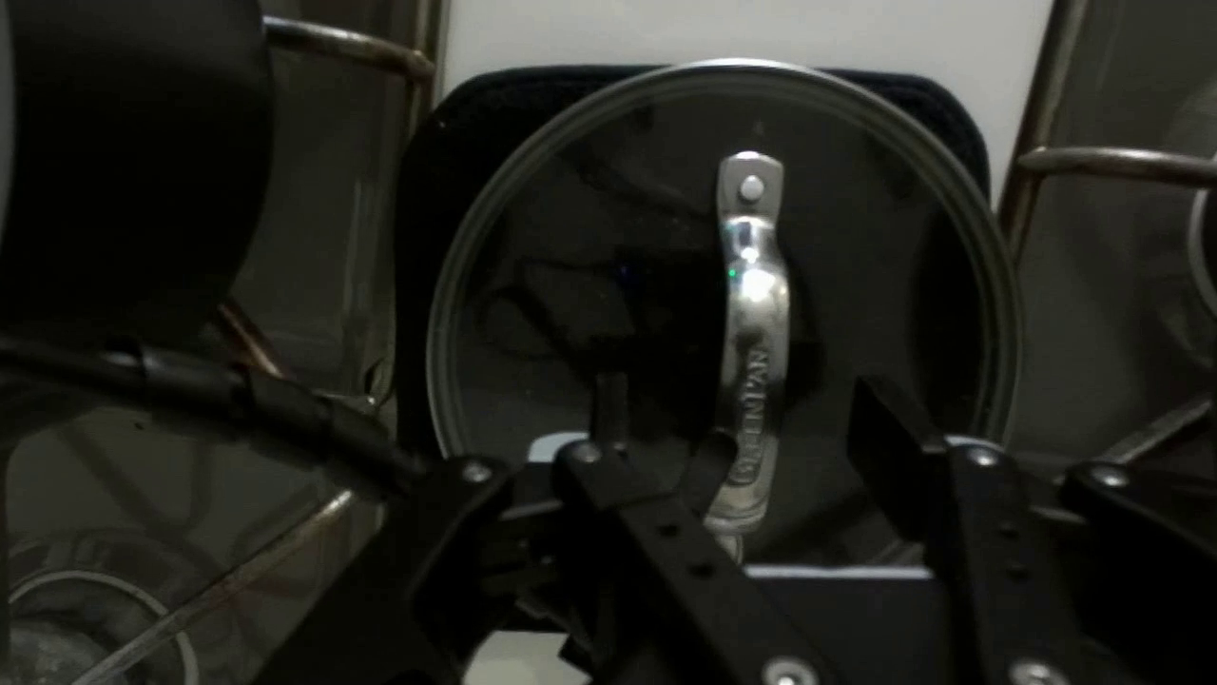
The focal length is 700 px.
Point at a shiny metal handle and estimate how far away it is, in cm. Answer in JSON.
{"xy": [749, 379], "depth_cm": 16.8}
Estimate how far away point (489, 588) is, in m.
0.116
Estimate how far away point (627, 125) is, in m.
0.196
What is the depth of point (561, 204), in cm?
19.9
